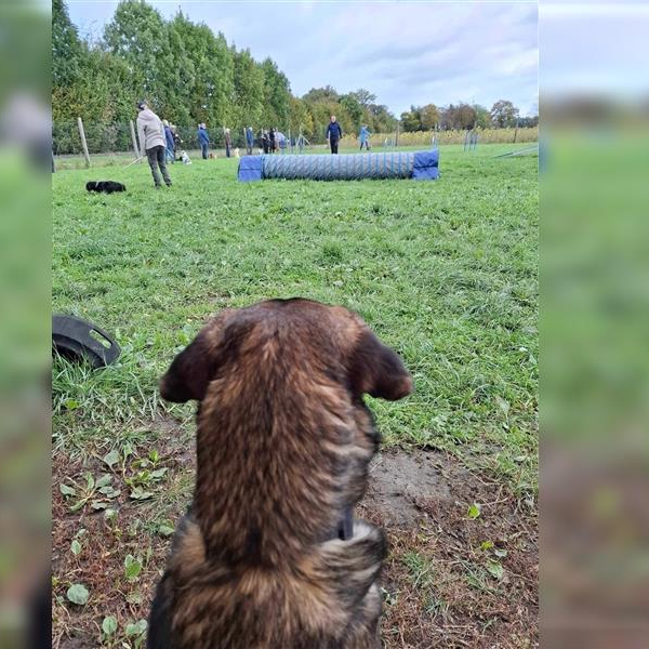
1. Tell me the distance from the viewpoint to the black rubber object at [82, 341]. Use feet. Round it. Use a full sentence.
The distance from the camera to the black rubber object at [82, 341] is 11 feet.
